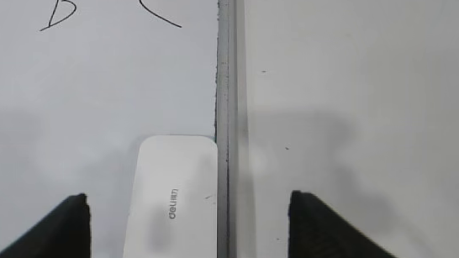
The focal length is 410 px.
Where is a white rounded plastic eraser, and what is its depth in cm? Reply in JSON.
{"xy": [171, 223], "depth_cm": 28.0}
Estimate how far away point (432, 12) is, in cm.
46.1
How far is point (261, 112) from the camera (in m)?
0.39
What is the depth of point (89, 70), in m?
0.41
